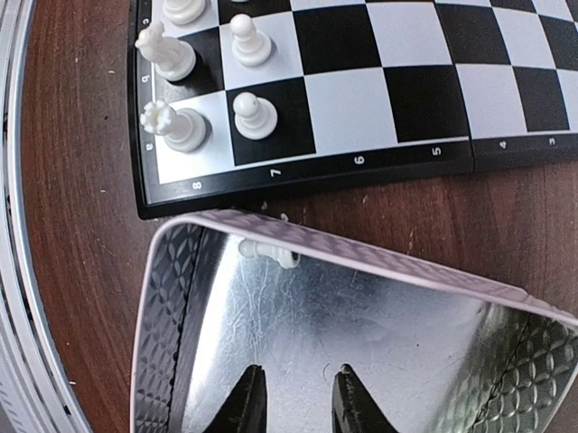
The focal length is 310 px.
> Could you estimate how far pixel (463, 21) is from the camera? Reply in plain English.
Around 4.0 inches.
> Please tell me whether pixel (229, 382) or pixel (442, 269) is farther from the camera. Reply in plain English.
I think pixel (229, 382).
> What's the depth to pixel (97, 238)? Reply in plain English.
I'd estimate 5.5 inches.
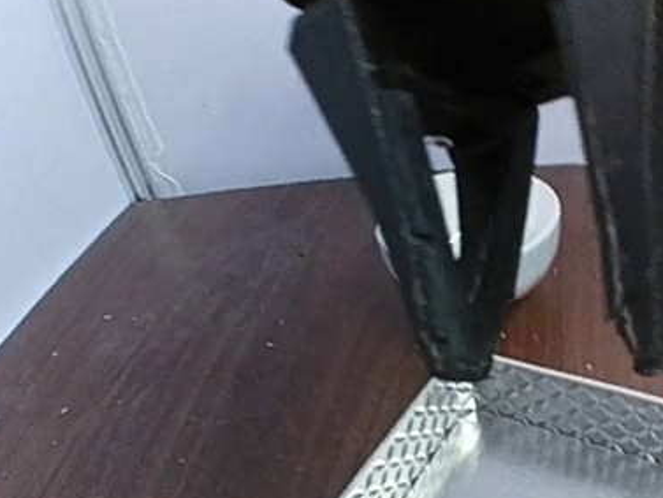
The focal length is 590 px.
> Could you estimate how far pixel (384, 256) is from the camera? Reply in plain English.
Around 18.4 inches.
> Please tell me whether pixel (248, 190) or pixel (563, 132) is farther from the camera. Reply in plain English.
I think pixel (248, 190).
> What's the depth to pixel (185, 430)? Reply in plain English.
I'd estimate 14.3 inches.
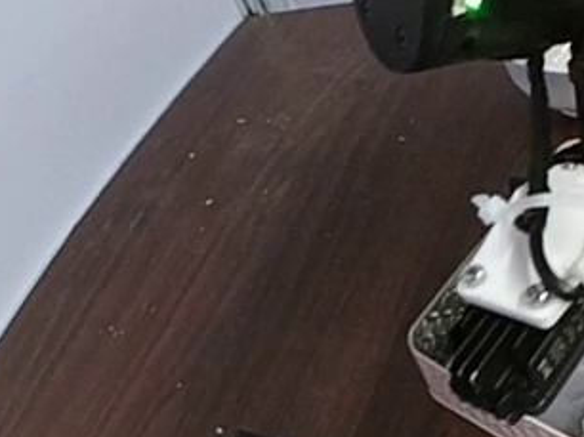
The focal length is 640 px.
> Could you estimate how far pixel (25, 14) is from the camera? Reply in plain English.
Around 23.5 inches.
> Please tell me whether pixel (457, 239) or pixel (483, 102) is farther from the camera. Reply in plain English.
I think pixel (483, 102).
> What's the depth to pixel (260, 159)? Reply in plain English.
I'd estimate 22.4 inches.
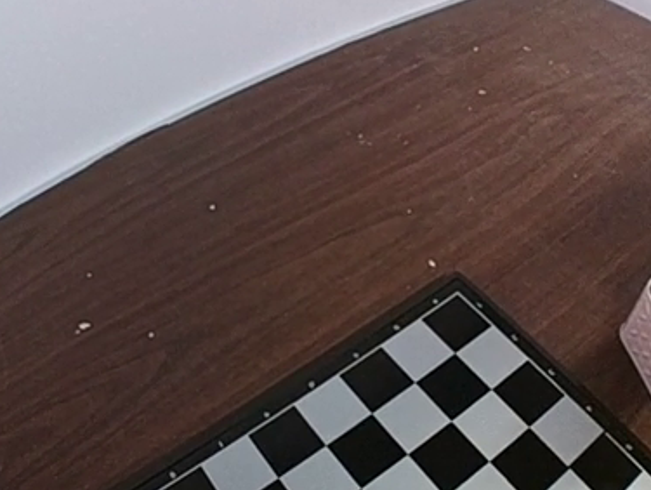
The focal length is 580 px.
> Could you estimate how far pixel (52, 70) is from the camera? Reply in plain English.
Around 18.4 inches.
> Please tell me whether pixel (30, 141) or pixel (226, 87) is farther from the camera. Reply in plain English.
I think pixel (226, 87).
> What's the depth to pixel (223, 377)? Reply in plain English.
I'd estimate 14.0 inches.
